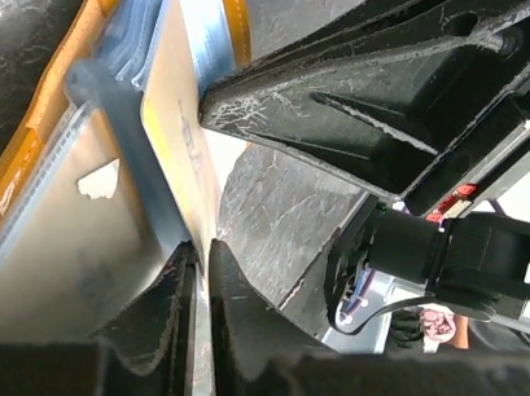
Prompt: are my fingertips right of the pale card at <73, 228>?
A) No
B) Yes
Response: B)

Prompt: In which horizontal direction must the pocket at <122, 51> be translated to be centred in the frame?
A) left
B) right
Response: B)

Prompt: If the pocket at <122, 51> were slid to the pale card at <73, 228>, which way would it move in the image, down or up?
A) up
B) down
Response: B)

